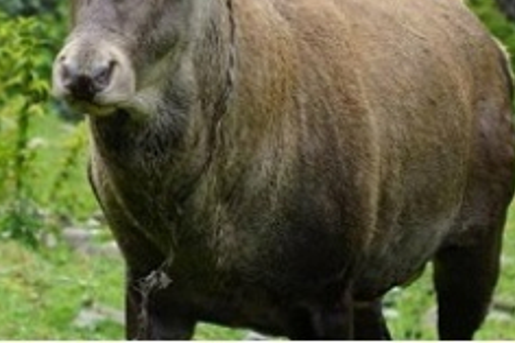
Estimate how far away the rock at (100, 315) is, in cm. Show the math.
Endpoints: (70, 323), (122, 313)
Physical size ≈ 15.8 cm
Size in pixels = √((122 - 70)² + (323 - 313)²) = 53 px
Focal length ≈ 5590 px
Distance from the camera = focal length · physical size / size in pixels = 5590 · 15.8 / 53 = 1666.5 cm
